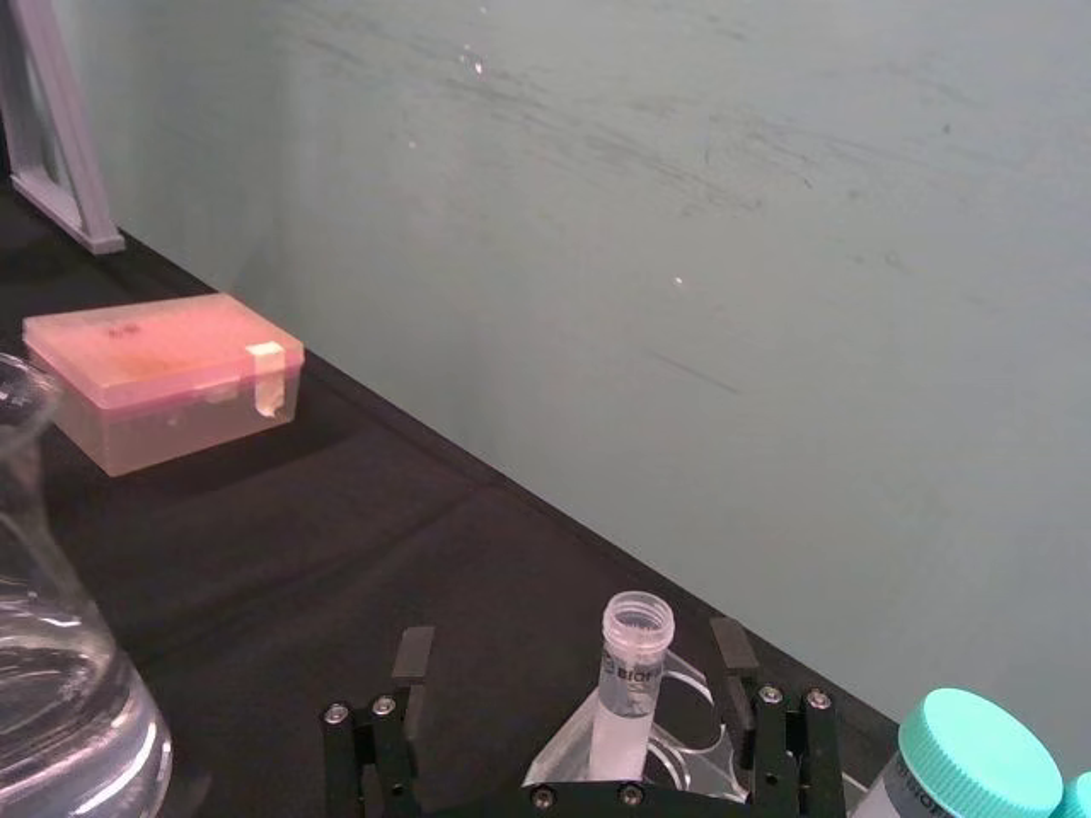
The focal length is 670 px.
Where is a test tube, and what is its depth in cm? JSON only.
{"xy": [638, 621], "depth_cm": 17.8}
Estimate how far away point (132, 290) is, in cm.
50.6
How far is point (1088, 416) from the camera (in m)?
0.54
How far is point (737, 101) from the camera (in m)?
0.61
